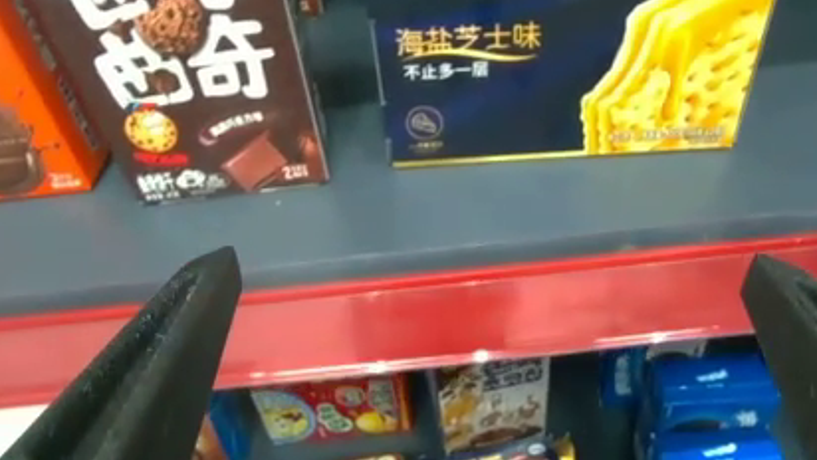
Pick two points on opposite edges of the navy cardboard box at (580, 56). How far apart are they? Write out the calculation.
Physical size ≈ 15.9 cm
Edge pixels: (375, 56), (758, 56)
Size in the image = 758 − 375 = 383 px
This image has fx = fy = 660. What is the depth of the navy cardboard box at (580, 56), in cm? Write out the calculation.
Distance from the camera = focal length × physical size ÷ size in the image = 660 × 15.9 ÷ 383 = 27.4 cm
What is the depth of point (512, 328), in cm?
27.2
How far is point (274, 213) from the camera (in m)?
0.292
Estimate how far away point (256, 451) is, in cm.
63.4
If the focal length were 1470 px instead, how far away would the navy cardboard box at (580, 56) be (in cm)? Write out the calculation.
Distance from the camera = focal length × physical size ÷ size in the image = 1470 × 15.9 ÷ 383 = 61.0 cm
